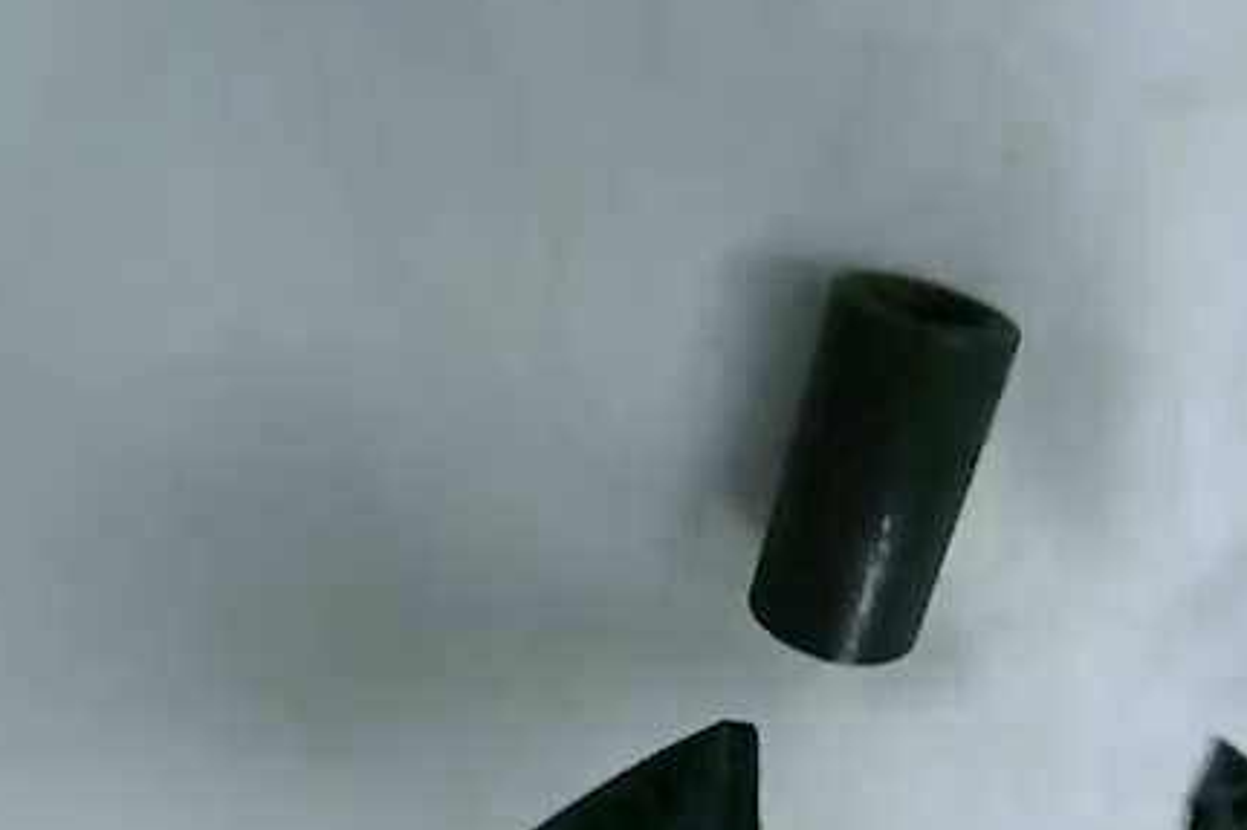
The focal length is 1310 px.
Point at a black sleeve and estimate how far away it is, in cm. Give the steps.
Position in the image: (883, 467)
Edge pixels: (811, 653), (934, 283)
Size in pixels = sqrt((934 - 811)^2 + (653 - 283)^2) = 390 px
Actual size ≈ 4.2 cm
Distance = focal length * actual size / size in pixels = 1310 * 4.2 / 390 = 14.1 cm
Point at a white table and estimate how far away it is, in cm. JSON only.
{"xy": [241, 238], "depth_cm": 14.2}
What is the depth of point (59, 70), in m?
0.133
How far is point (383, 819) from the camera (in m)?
0.180
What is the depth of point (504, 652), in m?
0.166
